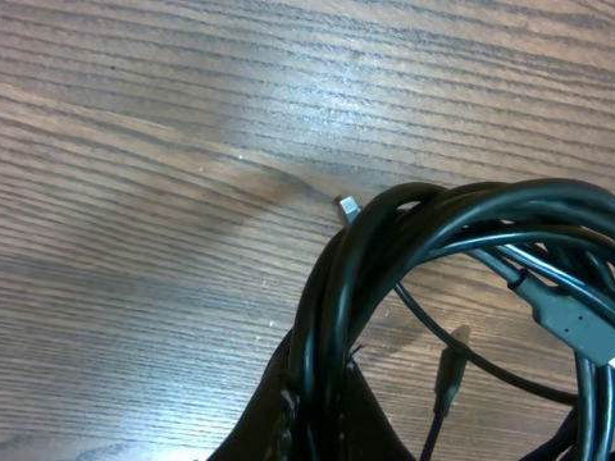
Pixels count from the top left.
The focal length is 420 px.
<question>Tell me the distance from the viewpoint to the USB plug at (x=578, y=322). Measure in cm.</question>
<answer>11.9cm</answer>
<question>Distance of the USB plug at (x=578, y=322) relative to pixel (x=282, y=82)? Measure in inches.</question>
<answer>6.1in</answer>
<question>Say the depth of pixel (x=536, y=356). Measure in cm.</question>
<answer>25.9cm</answer>
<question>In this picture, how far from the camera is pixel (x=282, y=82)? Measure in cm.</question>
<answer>19.8cm</answer>
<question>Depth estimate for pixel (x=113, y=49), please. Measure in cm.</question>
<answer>18.3cm</answer>
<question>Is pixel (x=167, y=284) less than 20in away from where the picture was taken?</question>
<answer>yes</answer>
